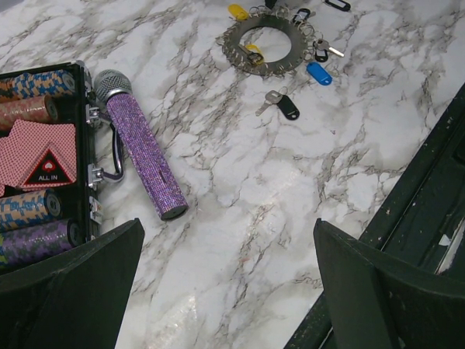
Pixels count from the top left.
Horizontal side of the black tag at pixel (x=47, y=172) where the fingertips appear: right
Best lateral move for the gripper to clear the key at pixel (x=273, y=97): left.
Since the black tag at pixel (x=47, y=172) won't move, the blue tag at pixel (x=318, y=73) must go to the left in the image to meet it.
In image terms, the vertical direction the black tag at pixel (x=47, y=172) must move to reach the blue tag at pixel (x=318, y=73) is up.
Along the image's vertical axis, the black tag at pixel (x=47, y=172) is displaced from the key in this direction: down.
